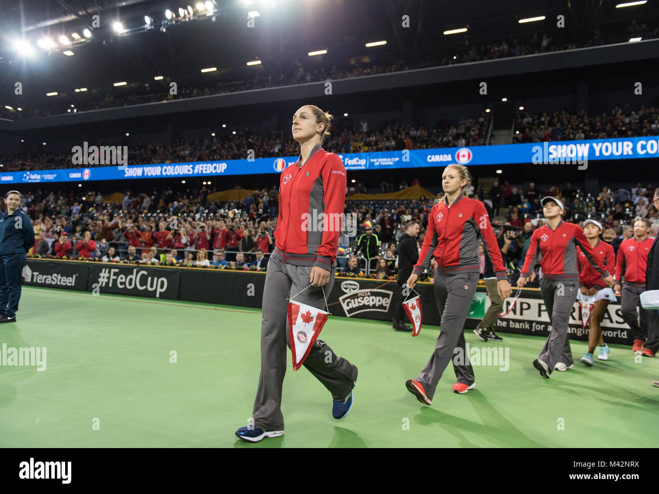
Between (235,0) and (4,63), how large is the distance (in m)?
23.0

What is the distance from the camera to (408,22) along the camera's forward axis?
2472 cm

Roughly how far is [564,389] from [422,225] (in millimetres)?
12827

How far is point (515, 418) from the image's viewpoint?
3.49m

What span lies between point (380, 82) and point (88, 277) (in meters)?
18.1

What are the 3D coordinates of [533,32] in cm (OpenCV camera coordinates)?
(1181, -1239, 2473)

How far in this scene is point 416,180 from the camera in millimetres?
21786

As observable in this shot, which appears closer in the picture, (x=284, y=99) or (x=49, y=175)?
(x=284, y=99)

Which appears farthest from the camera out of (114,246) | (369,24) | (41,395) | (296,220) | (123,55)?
(123,55)

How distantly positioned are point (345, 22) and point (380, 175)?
10638 millimetres

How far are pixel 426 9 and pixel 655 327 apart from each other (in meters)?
23.6

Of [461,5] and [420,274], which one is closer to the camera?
[420,274]

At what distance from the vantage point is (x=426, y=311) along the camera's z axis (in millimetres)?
8697

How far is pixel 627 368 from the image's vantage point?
5516 millimetres

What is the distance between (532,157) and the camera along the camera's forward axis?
18.6 meters

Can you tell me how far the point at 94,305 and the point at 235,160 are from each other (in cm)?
1639

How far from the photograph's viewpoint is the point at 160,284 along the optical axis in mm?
11566

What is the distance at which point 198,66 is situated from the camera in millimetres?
33302

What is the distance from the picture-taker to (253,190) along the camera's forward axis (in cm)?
2529

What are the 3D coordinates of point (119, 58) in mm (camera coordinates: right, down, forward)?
(-16426, -14795, 33452)

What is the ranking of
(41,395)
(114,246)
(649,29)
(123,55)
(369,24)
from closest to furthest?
(41,395)
(114,246)
(649,29)
(369,24)
(123,55)

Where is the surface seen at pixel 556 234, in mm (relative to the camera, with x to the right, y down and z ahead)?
(2692, -153, 5061)

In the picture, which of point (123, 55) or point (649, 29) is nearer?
point (649, 29)
